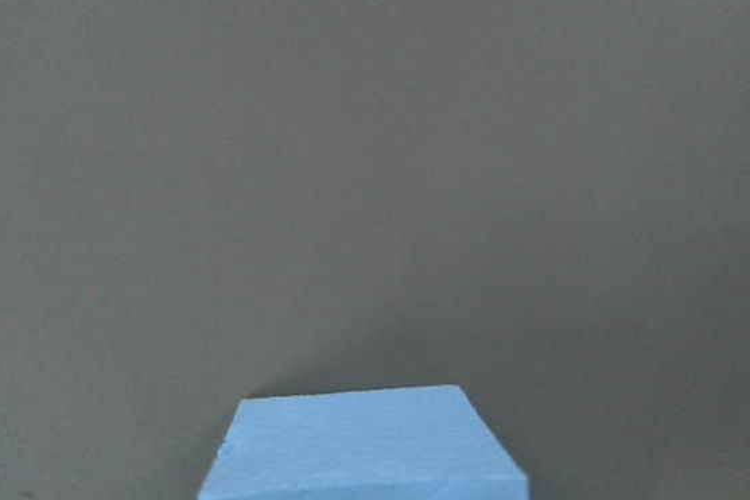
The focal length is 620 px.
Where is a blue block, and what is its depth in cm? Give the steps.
Position in the image: (387, 466)
Edge pixels: (214, 464), (515, 464)
Size in pixels = 515 - 214 = 301 px
Actual size ≈ 5.9 cm
Depth = focal length × actual size / size in pixels = 620 × 5.9 / 301 = 12.2 cm
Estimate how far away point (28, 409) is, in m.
0.178
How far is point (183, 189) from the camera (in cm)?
17.6
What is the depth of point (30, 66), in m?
0.177
